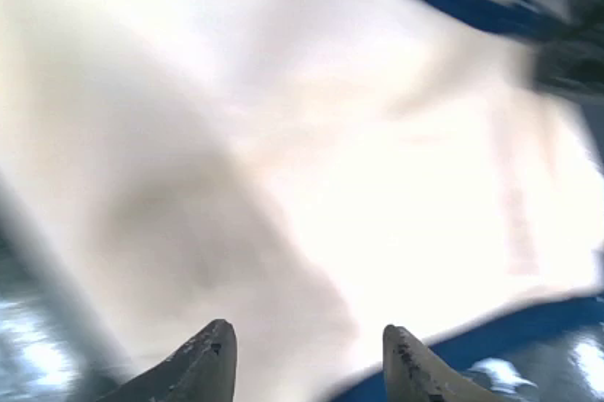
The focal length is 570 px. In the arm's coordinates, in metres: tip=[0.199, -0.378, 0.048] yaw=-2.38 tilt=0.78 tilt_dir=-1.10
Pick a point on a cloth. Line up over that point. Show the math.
Cloth: at (269, 123)
Going straight down, the gripper lands at: (282, 314)
Gap right in the picture ≈ -0.004 m
Gap up in the picture ≈ 0.059 m
Picture right, in the arm's axes = (cos(yaw), sin(yaw)) = (cos(-2.38), sin(-2.38)) = (-0.724, -0.690)
Picture up, in the arm's axes = (-sin(yaw), cos(yaw)) = (0.690, -0.724)
Move = gap right * picture right + gap up * picture up = -0.004 * (-0.724, -0.690) + 0.059 * (0.690, -0.724) = (0.044, -0.040) m
New position = tip + move = (0.199, -0.378) + (0.044, -0.040) = (0.243, -0.418) m
Distance to move = sqrt(0.044^2 + (-0.040)^2) = 0.059 m
Lined up to begin with (within 0.02 m)? 0.059 >= 0.02, so no
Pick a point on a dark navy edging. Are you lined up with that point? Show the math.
Dark navy edging: at (539, 324)
Going straight down, the gripper lands at: (282, 314)
Gap right in the picture ≈ 0.097 m
Gap up in the picture ≈ -0.008 m
Picture right, in the arm's axes = (cos(yaw), sin(yaw)) = (cos(-2.38), sin(-2.38)) = (-0.724, -0.690)
Picture up, in the arm's axes = (-sin(yaw), cos(yaw)) = (0.690, -0.724)
Move = gap right * picture right + gap up * picture up = 0.097 * (-0.724, -0.690) + (-0.008) * (0.690, -0.724) = (-0.076, -0.061) m
New position = tip + move = (0.199, -0.378) + (-0.076, -0.061) = (0.123, -0.439) m
Distance to move = sqrt((-0.076)^2 + (-0.061)^2) = 0.097 m
Lined up (within 0.02 m)? 0.097 >= 0.02, so no
